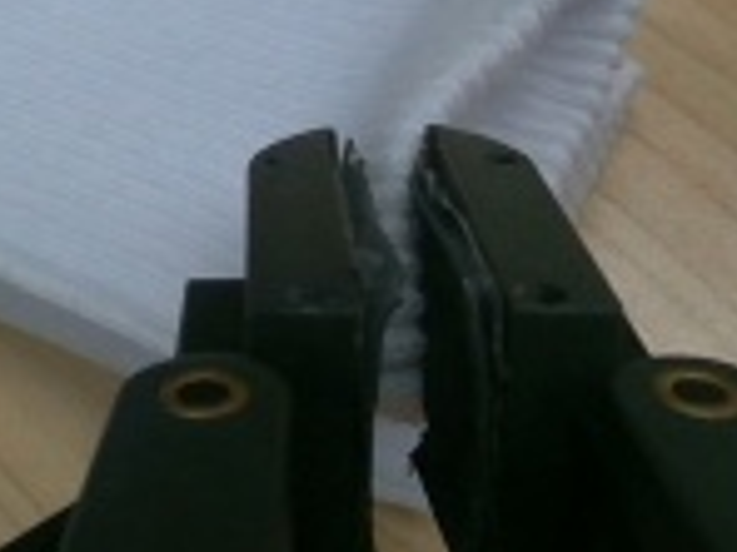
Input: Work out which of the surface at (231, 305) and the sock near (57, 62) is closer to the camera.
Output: The surface at (231, 305), it seems.
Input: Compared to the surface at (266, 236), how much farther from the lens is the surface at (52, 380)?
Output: Around 7 centimetres, I think.
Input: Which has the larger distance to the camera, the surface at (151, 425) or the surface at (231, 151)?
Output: The more distant is the surface at (231, 151).
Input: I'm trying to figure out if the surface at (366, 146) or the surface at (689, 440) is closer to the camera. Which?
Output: The surface at (689, 440).
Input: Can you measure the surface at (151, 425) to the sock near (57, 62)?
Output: About 9 centimetres.
